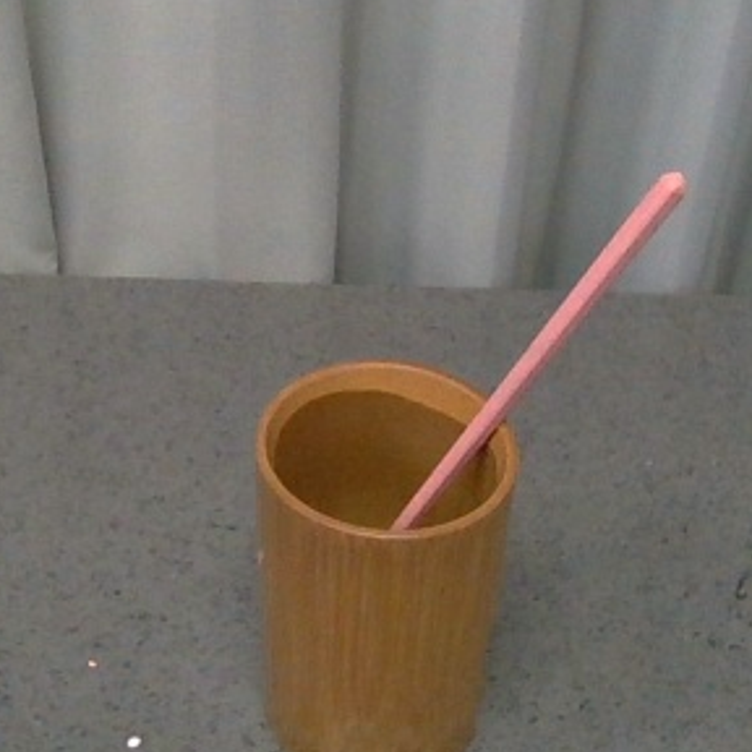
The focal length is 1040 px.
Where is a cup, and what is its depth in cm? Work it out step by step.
Location: (379, 617)
Edges: (262, 577), (500, 577)
Size in the image = 500 - 262 = 238 px
True size ≈ 7.5 cm
Distance = focal length × true size / size in the image = 1040 × 7.5 / 238 = 32.8 cm
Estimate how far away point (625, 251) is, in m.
0.305
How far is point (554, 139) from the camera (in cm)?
63.3
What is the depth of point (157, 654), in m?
0.413
